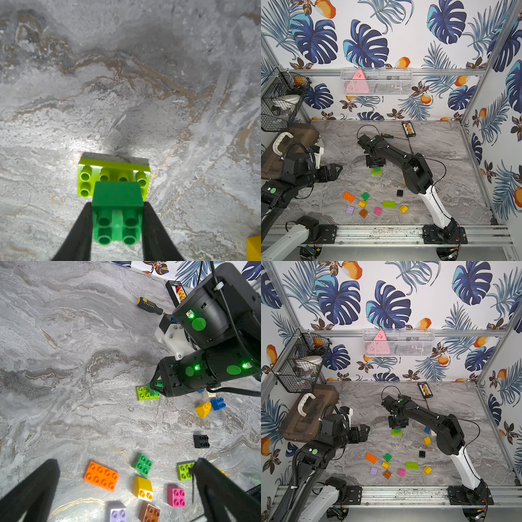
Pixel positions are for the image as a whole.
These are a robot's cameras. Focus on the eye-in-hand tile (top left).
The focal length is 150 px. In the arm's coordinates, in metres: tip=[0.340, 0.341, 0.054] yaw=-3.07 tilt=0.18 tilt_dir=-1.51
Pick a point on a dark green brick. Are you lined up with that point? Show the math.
Dark green brick: at (117, 194)
Spot straight below the gripper: (119, 211)
Error right in the image ≈ -0.001 m
Error up in the image ≈ 0.012 m
Image right, in the arm's axes = (cos(yaw), sin(yaw)) = (cos(-3.07), sin(-3.07)) = (-0.997, -0.072)
Image up, in the arm's axes = (-sin(yaw), cos(yaw)) = (0.072, -0.997)
Move = error right × image right + error up × image up = -0.001 × (-0.997, -0.072) + 0.012 × (0.072, -0.997) = (0.002, -0.012) m
New position = tip + move = (0.340, 0.341) + (0.002, -0.012) = (0.342, 0.329) m
Length of the move = √(0.002² + (-0.012)²) = 0.012 m
Lined up (within 0.02 m)? 0.012 < 0.02, so yes
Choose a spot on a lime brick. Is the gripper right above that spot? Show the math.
Lime brick: at (110, 168)
Spot straight below the gripper: (119, 211)
Error right in the image ≈ -0.007 m
Error up in the image ≈ 0.010 m
Image right, in the arm's axes = (cos(yaw), sin(yaw)) = (cos(-3.07), sin(-3.07)) = (-0.997, -0.072)
Image up, in the arm's axes = (-sin(yaw), cos(yaw)) = (0.072, -0.997)
Move = error right × image right + error up × image up = -0.007 × (-0.997, -0.072) + 0.010 × (0.072, -0.997) = (0.008, -0.009) m
New position = tip + move = (0.340, 0.341) + (0.008, -0.009) = (0.348, 0.332) m
Length of the move = √(0.008² + (-0.009)²) = 0.012 m
Lined up (within 0.02 m)? 0.012 < 0.02, so yes
